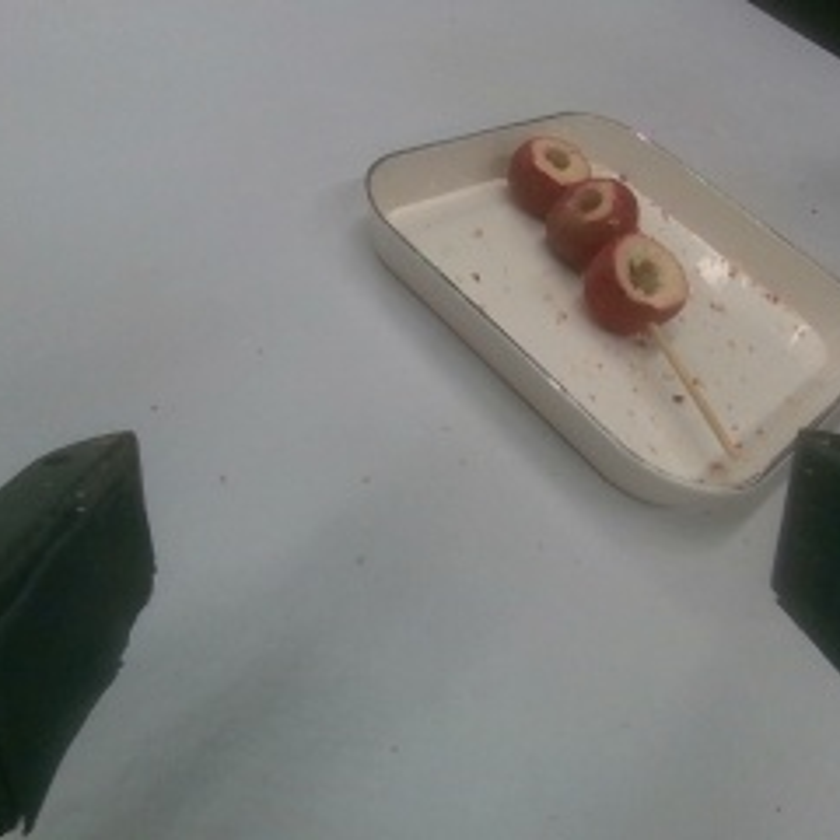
**Question:** What does the small red fruit at pixel (551, 166) measure across, in cm?
**Answer:** 2.9 centimeters

